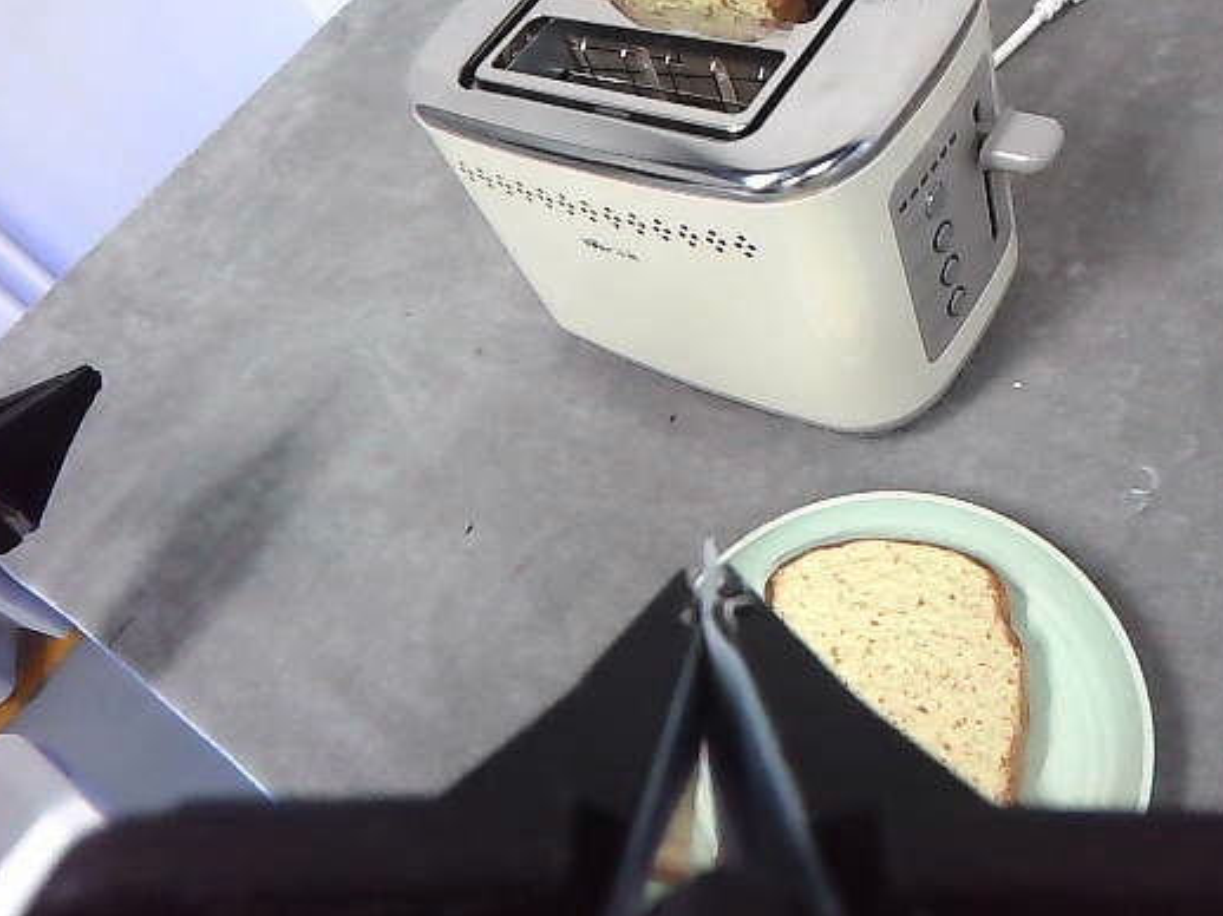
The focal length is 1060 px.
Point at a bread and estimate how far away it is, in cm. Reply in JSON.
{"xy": [903, 617], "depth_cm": 43.7}
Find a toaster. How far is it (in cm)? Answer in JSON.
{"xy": [770, 218], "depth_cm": 39.7}
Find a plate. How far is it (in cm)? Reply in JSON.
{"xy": [1091, 749], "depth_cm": 40.2}
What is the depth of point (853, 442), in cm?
52.2
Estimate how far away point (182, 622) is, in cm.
59.0
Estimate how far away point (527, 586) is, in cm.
53.3
